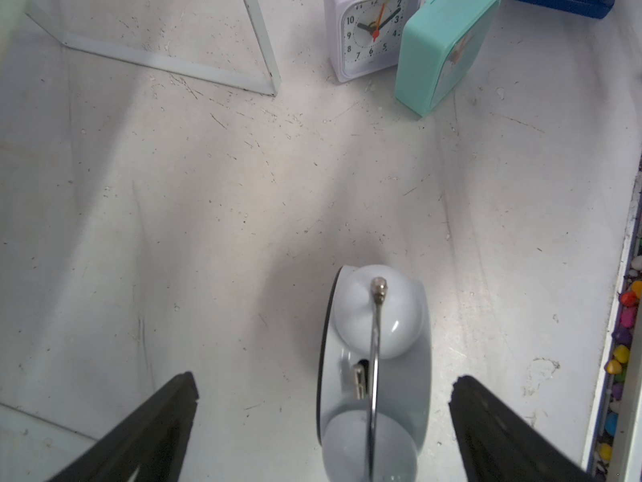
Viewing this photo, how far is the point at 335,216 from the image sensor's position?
0.686 feet

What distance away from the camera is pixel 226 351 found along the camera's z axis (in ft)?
0.664

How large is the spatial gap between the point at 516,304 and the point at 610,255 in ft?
0.251

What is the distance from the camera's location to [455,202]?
20.3 centimetres

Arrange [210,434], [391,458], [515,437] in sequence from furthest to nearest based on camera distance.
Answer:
[210,434] > [391,458] > [515,437]

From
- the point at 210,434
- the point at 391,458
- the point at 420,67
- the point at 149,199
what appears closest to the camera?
the point at 391,458

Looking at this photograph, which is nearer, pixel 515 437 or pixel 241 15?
pixel 515 437

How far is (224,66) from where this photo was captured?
23.4cm

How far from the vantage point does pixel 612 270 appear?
188 mm

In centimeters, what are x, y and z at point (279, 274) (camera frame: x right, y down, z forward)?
(-3.1, 2.4, 20.7)

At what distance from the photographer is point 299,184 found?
0.705 feet

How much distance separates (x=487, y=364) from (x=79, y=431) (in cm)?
29.8

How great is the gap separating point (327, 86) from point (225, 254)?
6.04 inches

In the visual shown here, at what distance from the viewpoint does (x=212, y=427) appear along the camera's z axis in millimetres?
196

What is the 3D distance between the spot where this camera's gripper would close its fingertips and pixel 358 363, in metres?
0.017

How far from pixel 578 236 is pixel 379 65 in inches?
7.59

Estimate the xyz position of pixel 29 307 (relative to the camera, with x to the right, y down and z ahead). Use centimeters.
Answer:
(-22.9, 4.9, 21.9)

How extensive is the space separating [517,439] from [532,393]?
0.161 metres

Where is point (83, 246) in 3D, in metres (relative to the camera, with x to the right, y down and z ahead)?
(-0.190, 0.004, 0.222)

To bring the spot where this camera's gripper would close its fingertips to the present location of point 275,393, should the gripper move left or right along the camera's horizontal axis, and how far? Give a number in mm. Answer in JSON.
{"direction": "left", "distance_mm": 35}

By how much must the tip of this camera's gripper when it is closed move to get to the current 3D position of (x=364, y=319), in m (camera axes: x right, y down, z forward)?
(0.014, -0.022, 0.005)

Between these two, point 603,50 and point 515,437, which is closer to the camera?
point 515,437

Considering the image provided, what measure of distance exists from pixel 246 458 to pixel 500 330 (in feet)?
0.648

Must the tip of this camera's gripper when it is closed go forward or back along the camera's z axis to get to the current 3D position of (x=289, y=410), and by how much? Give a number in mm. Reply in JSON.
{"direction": "forward", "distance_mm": 98}

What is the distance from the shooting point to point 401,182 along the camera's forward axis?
20.8 centimetres

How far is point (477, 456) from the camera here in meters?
0.077

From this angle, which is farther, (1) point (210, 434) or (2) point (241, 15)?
(2) point (241, 15)
